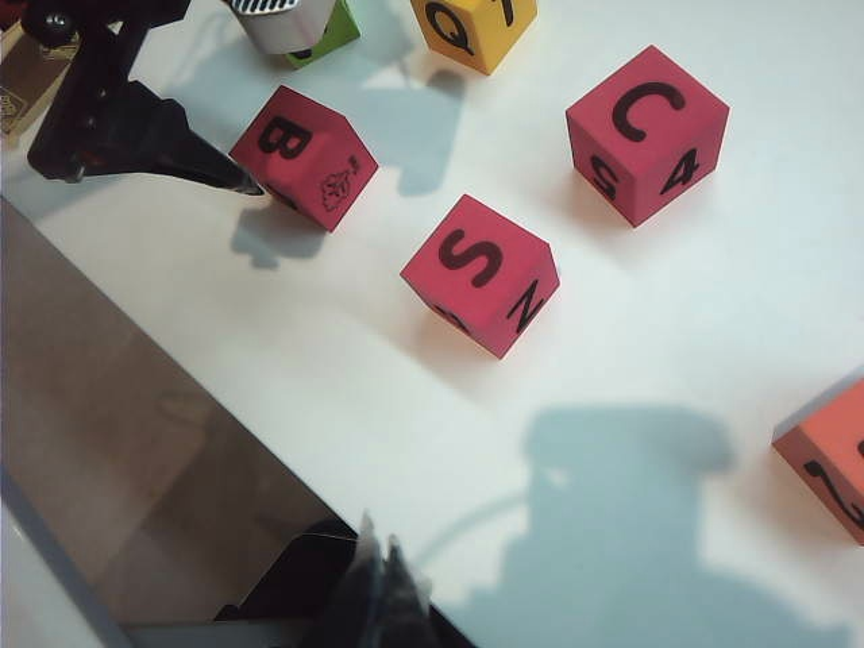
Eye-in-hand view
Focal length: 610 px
Which object has less sideways clearance from the picture's right border, the cube @ [301, 149] or the block @ [645, 131]?
Answer:
The block.
Pushed sideways the short way to the frame's border, which border does the block @ [645, 131] hit, right or left?
Answer:
Right.
